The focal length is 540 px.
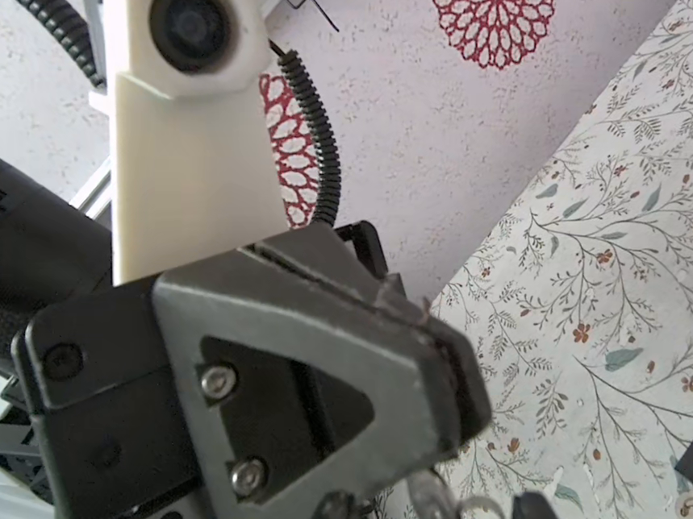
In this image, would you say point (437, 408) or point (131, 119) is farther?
point (131, 119)

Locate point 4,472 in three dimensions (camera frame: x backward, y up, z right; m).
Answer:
(-0.291, -0.091, -0.155)

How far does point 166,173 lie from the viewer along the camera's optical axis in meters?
0.152

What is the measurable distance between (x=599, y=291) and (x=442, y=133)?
316mm

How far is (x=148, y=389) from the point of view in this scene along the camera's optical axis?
0.142 m

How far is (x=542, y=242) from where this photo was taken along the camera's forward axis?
56.1 centimetres

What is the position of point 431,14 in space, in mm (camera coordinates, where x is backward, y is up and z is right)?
(-646, 286, 107)

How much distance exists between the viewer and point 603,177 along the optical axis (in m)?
0.534

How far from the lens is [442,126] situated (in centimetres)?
69.0

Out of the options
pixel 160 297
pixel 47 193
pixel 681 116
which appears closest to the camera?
pixel 160 297

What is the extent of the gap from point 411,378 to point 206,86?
9.6cm

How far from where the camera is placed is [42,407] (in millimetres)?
134

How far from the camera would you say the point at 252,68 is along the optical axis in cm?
14.9

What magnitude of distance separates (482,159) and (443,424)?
0.666 metres

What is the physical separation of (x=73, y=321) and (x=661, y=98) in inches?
23.05

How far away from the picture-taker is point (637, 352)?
38.8cm

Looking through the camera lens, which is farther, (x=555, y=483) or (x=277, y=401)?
(x=555, y=483)
